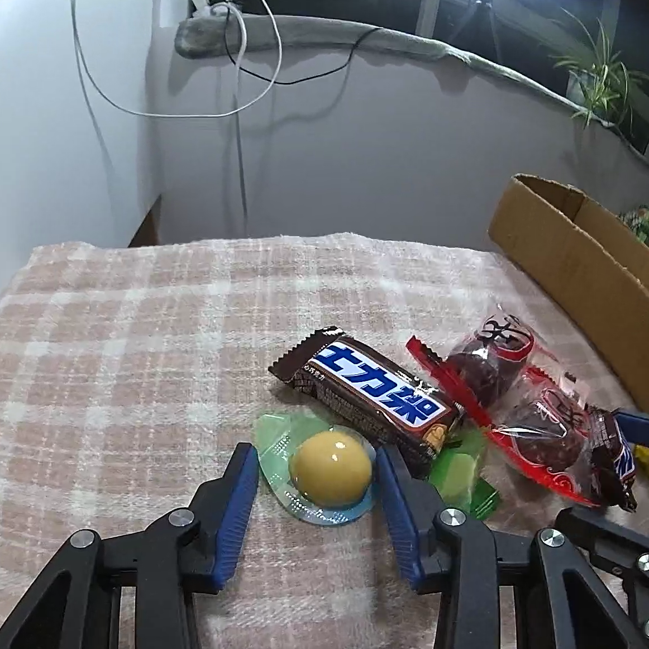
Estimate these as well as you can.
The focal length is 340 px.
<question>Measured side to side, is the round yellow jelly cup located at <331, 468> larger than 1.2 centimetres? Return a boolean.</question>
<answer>true</answer>
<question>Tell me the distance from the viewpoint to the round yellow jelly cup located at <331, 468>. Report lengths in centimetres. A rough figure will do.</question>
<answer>10</answer>
